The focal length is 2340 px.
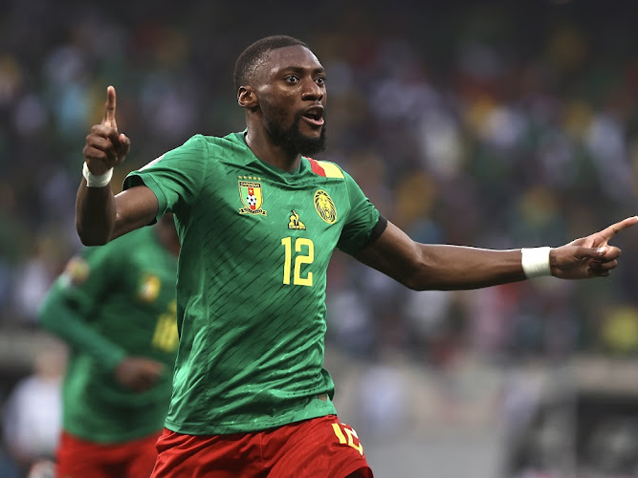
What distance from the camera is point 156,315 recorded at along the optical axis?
45.2 feet

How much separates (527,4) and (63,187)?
1179 cm

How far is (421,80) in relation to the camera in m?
35.0

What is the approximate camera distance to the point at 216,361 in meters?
8.80

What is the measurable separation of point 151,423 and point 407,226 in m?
15.0

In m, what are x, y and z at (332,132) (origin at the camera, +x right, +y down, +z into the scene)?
(0.18, -1.46, 32.00)

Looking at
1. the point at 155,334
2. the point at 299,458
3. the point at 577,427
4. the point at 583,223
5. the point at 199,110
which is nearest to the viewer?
the point at 299,458

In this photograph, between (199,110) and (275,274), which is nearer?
(275,274)

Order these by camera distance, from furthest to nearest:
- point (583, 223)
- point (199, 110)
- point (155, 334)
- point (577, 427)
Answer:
point (199, 110)
point (583, 223)
point (577, 427)
point (155, 334)

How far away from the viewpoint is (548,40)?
3749 centimetres

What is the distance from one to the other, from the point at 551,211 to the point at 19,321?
693cm

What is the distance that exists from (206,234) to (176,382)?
61 cm

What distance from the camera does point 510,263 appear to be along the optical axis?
10.2m

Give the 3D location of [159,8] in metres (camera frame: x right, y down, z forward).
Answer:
(-2.53, -3.66, 37.17)

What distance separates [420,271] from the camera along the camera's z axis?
1020cm

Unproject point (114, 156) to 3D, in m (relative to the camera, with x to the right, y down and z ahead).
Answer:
(-0.66, -0.26, 7.50)

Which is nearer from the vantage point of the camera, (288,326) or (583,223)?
(288,326)

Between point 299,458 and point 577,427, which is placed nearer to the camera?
point 299,458

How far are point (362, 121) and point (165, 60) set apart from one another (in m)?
3.32

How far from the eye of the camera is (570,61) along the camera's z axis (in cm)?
3642

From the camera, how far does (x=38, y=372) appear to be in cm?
2362

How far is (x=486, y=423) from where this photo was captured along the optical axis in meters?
22.9

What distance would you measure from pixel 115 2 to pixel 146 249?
23475 millimetres
